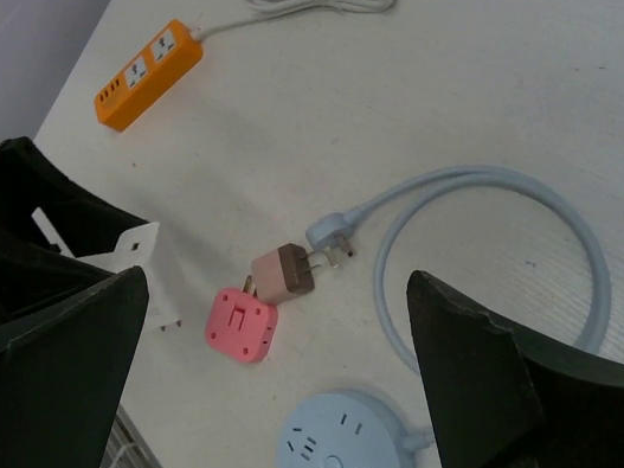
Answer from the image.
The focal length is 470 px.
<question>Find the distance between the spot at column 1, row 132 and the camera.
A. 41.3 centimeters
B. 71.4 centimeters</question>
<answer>B</answer>
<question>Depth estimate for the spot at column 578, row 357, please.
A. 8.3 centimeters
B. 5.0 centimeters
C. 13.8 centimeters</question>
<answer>A</answer>
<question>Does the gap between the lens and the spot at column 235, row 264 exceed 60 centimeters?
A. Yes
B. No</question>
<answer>B</answer>
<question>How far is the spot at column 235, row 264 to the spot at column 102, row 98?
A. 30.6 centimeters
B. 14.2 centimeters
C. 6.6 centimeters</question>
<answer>A</answer>
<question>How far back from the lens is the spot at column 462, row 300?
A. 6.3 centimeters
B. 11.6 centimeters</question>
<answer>B</answer>
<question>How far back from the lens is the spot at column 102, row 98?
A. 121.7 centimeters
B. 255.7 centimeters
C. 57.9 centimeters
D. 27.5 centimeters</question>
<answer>C</answer>
